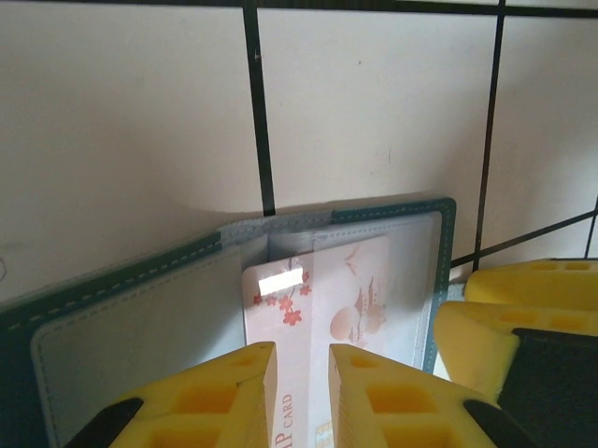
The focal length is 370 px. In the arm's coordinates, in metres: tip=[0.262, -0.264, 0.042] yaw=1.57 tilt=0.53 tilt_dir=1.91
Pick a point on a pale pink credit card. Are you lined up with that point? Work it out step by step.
Pale pink credit card: at (327, 299)
Spot straight below the gripper: (260, 313)
Error right in the image ≈ 0.026 m
Error up in the image ≈ -0.002 m
Image right, in the arm's axes = (cos(yaw), sin(yaw)) = (cos(1.57), sin(1.57)) = (0.001, 1.000)
Image up, in the arm's axes = (-sin(yaw), cos(yaw)) = (-1.000, 0.001)
Move = error right × image right + error up × image up = 0.026 × (0.001, 1.000) + (-0.002) × (-1.000, 0.001) = (0.002, 0.026) m
Goal = tip + move = (0.262, -0.264) + (0.002, 0.026) = (0.264, -0.238) m
Length of the move = √(0.002² + 0.026²) = 0.026 m
Lined up (within 0.02 m)? 0.026 ≥ 0.02, so no
